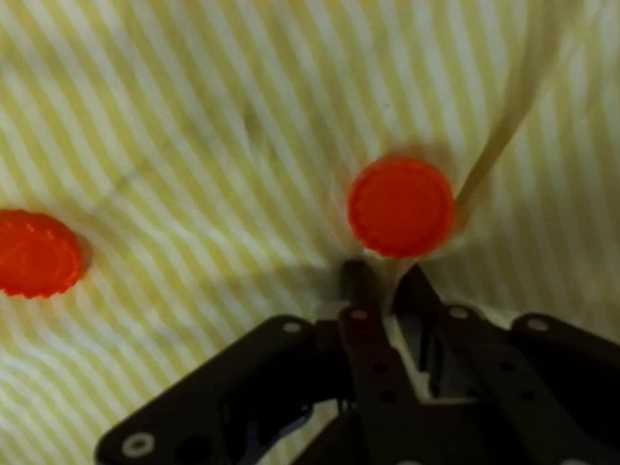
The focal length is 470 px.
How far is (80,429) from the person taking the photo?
16.6cm

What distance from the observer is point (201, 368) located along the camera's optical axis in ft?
0.34

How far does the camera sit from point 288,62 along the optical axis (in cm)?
12.5

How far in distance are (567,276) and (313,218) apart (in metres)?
0.08

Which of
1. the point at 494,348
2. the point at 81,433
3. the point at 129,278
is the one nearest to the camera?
the point at 494,348

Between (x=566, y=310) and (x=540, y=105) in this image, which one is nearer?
(x=540, y=105)

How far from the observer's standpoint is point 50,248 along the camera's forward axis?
135 mm

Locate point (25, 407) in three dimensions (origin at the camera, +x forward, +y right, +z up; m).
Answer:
(0.163, -0.100, -0.061)

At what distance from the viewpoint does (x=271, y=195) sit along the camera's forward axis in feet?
0.46

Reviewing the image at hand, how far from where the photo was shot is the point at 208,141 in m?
0.13

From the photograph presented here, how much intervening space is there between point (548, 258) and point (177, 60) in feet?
0.40

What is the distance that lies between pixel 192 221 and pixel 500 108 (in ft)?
0.31

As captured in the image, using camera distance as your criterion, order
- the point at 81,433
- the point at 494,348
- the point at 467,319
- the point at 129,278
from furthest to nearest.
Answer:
1. the point at 81,433
2. the point at 129,278
3. the point at 467,319
4. the point at 494,348

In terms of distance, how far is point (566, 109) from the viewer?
0.438ft

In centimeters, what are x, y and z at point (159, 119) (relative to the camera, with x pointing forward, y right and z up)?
(12.8, -4.1, 3.1)

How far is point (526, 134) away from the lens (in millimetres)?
136

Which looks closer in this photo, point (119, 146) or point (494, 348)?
point (494, 348)

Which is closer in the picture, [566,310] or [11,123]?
[11,123]

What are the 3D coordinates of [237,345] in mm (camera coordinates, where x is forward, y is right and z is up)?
(113, -17, -27)

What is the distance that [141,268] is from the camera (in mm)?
145

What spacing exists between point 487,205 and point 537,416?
7.3cm

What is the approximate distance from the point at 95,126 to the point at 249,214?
4.8 centimetres
